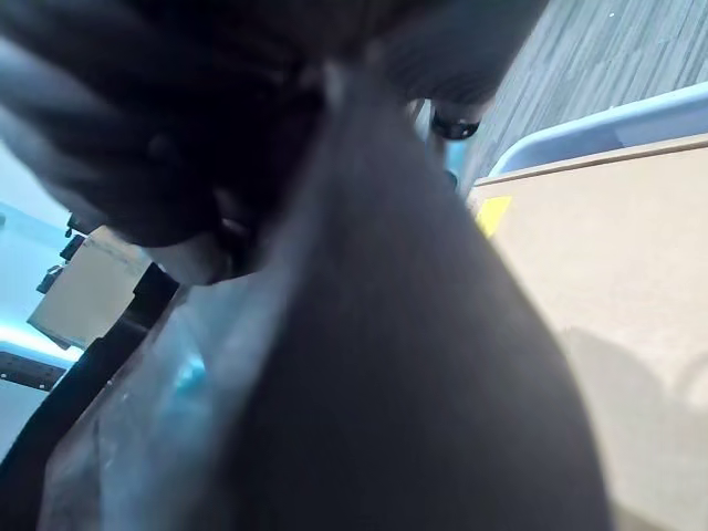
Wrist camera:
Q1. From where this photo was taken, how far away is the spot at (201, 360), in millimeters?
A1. Somewhere near 78 mm.

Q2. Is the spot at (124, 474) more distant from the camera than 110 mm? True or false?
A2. False.

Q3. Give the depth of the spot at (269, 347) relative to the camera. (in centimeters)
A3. It's about 7.5 cm away.

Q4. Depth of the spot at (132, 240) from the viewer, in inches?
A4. The camera is 2.7 in from the spot at (132, 240).

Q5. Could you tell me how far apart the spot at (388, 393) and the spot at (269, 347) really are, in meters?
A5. Estimated: 0.027 m.

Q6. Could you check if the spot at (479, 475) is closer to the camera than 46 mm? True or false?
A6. False.

